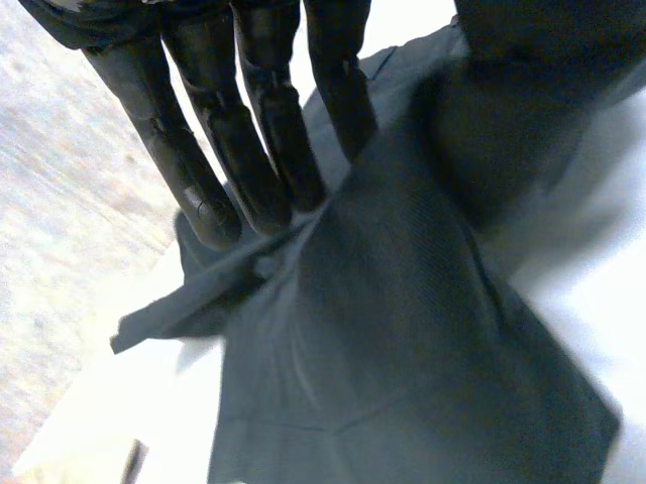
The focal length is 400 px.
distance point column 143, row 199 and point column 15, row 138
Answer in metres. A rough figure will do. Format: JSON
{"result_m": 0.20}
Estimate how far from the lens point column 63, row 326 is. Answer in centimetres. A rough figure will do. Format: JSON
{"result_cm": 64}
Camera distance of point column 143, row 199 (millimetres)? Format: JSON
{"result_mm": 720}
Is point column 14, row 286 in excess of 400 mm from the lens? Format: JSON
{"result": true}
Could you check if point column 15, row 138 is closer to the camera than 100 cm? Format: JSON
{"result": true}
